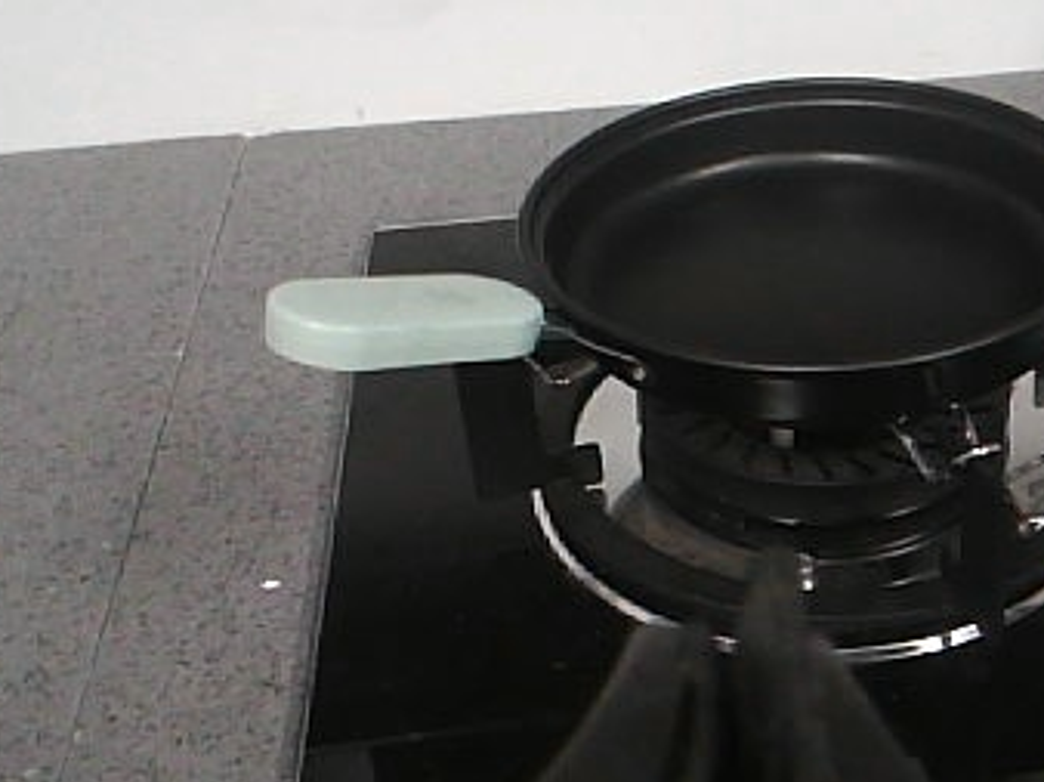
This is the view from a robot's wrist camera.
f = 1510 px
What is the Euclidean distance between the pale handle @ 362,323 and the black frying pan @ 801,251?
1. 6.1 cm 2. 16.9 cm 3. 10.1 cm
2. 16.9 cm
how long is the pale handle @ 362,323 actually, not in the image
1. 6.1 cm 2. 10.1 cm
1. 6.1 cm
